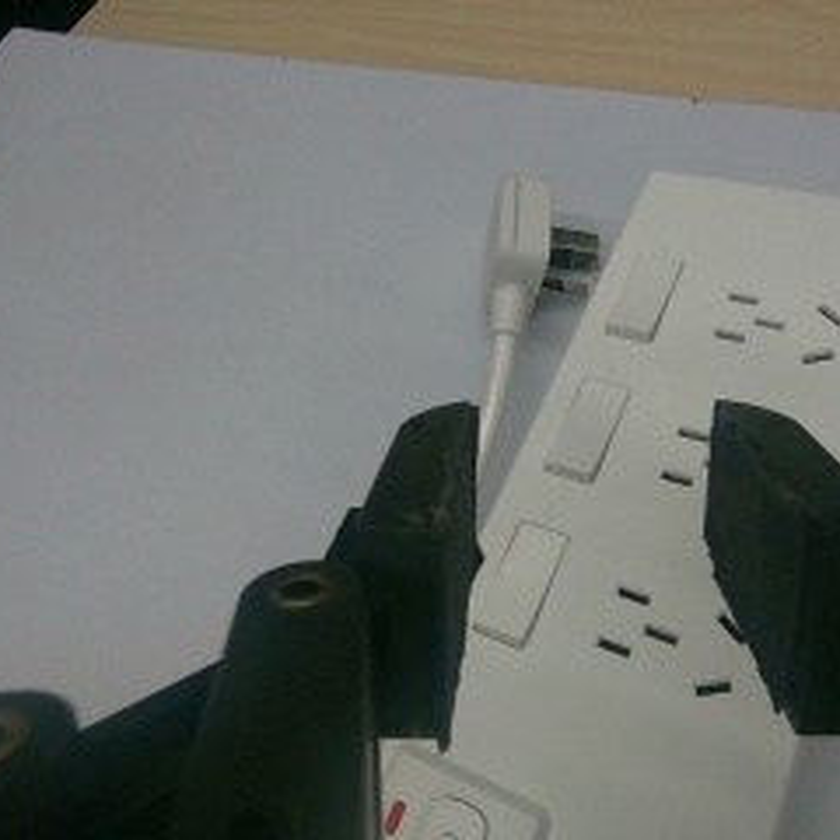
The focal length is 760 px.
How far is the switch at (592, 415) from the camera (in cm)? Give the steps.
Actual size: about 2.9 cm
Opposite edges: (567, 479), (606, 381)
Apparent size = sqrt((606 - 567)^2 + (479 - 381)^2) = 105 px
Depth = focal length * actual size / apparent size = 760 * 2.9 / 105 = 21.0 cm
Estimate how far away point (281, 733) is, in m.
0.06
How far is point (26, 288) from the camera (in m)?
0.32
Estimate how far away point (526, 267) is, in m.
0.23
